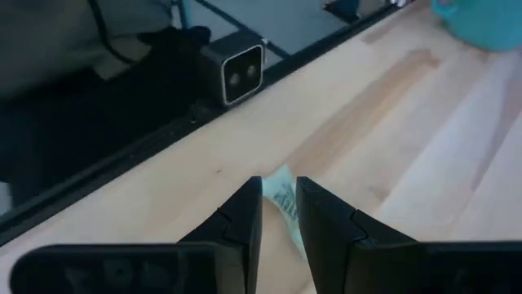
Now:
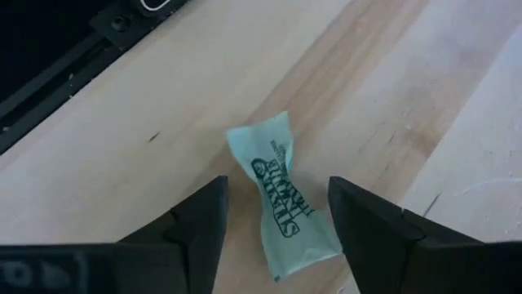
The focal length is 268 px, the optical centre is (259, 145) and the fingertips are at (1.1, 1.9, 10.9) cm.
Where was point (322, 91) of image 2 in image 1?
[320, 156]
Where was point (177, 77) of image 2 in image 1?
[235, 140]
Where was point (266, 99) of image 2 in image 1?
[286, 157]
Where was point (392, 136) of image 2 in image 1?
[360, 188]
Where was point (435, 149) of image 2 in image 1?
[387, 198]
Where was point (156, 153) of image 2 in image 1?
[219, 179]
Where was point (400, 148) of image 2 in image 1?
[364, 195]
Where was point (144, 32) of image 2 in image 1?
[218, 114]
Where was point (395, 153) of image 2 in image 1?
[361, 198]
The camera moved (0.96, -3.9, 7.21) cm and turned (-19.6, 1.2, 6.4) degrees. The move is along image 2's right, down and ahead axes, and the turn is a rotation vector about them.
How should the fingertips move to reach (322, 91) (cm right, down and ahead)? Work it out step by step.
Same point in image 1: (320, 156)
Lens distortion: small
With the camera's turn undone = (320, 156) rotated by (19.6, -1.2, -6.4) degrees = (313, 55)
Parallax in y = 55 - 91 = -36 px
Pixels from centre = 55 - 145 = -90 px
Depth = (focal length × move down - pixels from centre × move ahead) / parallax = (268 × (-3.9) - (-90) × 7.21) / (-36) = (-1045.2 - (-648.9)) / (-36) = -396.3 / (-36) = 11.0 cm
Right of the camera = (x - centre x) × depth / focal length = (322 - 259) × 11.0 / 268 = 2.6 cm
Down from the camera = (y - centre y) × depth / focal length = (91 - 145) × 11.0 / 268 = -2.2 cm
From the fingertips = (right, down, depth) - fingertips = (2.6, -2.2, 11.0) - (1.1, 1.9, 10.9) = (1.5, -4.1, 0.1) cm
Between the fingers? no
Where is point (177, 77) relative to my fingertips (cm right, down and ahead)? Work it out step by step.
Same point in image 1: (235, 140)
Lens distortion: small
With the camera's turn undone = (235, 140) rotated by (19.6, -1.2, -6.4) degrees = (222, 47)
Parallax in x = 222 - 177 = 45 px
Pixels from centre = 222 - 259 = -37 px
Depth = (focal length × move right - pixels from centre × move ahead) / parallax = (268 × 0.96 - (-37) × 7.21) / 45 = (257.28 - (-266.77)) / 45 = 524.05 / 45 = 11.6 cm
Right of the camera = (x - centre x) × depth / focal length = (177 - 259) × 11.6 / 268 = -3.5 cm
Down from the camera = (y - centre y) × depth / focal length = (77 - 145) × 11.6 / 268 = -2.9 cm
From the fingertips = (right, down, depth) - fingertips = (-3.5, -2.9, 11.6) - (1.1, 1.9, 10.9) = (-4.6, -4.8, 0.7) cm
Between the fingers? no
